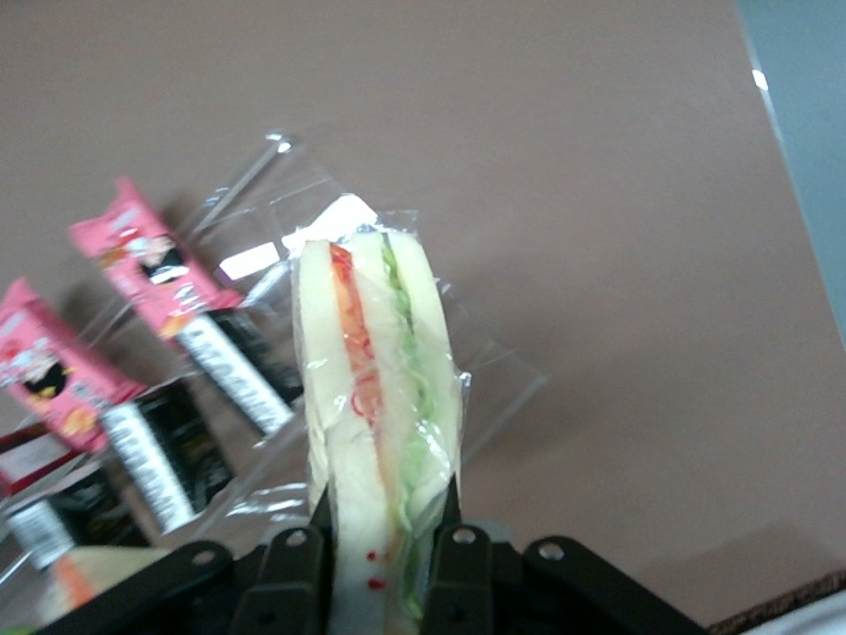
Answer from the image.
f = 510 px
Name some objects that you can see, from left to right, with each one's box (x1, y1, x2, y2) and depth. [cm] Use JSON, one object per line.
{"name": "pink snack package", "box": [0, 278, 144, 452], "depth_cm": 34.4}
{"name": "clear plastic tray", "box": [0, 131, 545, 627], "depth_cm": 41.0}
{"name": "red snack package", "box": [0, 423, 78, 499], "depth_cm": 34.0}
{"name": "black snack package", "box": [5, 463, 149, 569], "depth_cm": 28.5}
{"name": "pink snack package", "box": [70, 177, 242, 340], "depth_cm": 34.5}
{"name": "black snack package", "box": [103, 381, 233, 533], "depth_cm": 27.6}
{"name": "black snack package", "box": [177, 308, 303, 435], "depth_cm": 27.2}

